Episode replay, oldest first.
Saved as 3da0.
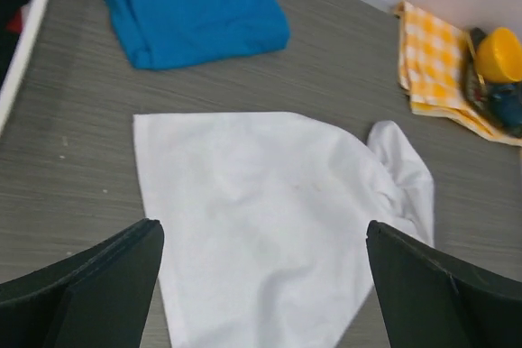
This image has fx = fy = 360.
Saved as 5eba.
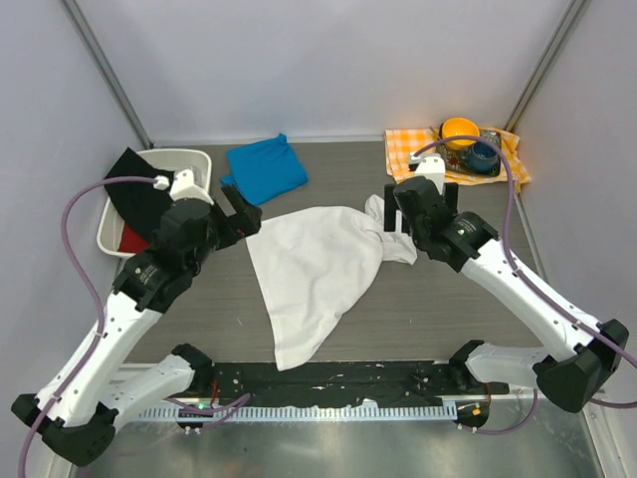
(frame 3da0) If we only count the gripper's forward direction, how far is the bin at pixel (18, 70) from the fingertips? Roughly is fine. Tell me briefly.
Roughly 185 millimetres ahead of the tips.
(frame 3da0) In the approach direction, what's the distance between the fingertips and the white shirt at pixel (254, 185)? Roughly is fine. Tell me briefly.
Close to 216 millimetres.
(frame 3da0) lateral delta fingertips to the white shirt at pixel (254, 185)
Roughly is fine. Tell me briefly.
18 millimetres left.
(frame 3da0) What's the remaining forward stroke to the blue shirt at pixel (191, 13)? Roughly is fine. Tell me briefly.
It's 364 millimetres.
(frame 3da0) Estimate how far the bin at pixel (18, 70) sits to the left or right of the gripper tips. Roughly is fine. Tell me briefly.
210 millimetres left to line up with the bin at pixel (18, 70).
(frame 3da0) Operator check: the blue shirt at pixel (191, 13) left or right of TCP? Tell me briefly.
My answer: left.
